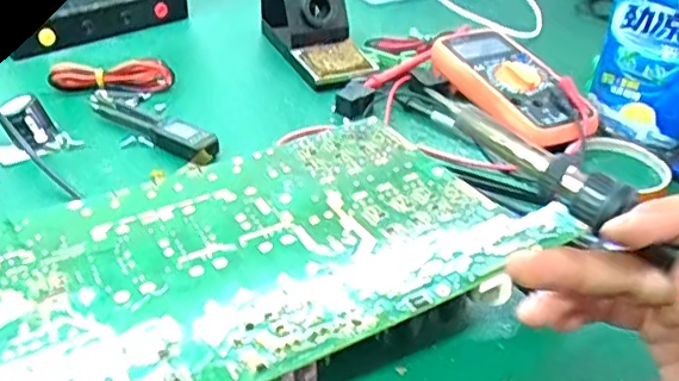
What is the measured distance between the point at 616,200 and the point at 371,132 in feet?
0.89

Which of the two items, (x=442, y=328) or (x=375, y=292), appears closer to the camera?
(x=375, y=292)

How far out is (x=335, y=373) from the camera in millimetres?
382

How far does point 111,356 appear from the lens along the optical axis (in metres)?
0.33

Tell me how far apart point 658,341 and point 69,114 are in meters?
0.52

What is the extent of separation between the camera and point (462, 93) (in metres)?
0.66

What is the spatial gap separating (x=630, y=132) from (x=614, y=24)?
93 mm

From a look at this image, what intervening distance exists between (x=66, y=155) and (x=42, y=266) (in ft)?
0.61

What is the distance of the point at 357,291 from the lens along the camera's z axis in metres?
0.36

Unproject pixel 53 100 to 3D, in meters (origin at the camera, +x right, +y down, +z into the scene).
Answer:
(-0.266, -0.084, 0.630)

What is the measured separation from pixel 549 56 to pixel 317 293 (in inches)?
34.52

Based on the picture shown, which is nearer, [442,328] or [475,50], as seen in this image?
[442,328]

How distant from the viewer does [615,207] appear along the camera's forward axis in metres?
0.25

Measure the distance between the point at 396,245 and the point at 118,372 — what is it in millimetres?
164

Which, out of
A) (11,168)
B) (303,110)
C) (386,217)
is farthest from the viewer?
(303,110)

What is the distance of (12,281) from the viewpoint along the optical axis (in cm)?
37.9

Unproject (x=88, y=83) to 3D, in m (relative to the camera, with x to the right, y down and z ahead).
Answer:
(-0.237, -0.101, 0.640)

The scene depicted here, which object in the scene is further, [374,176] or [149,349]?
[374,176]

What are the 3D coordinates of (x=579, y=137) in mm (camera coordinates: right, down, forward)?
(199, -44, 562)

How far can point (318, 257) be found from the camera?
38.8 centimetres

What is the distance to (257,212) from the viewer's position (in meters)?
0.43

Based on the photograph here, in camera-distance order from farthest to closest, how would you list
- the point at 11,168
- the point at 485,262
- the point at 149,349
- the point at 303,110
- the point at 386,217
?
the point at 303,110 > the point at 11,168 > the point at 386,217 > the point at 485,262 > the point at 149,349

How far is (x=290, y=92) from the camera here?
0.67 m
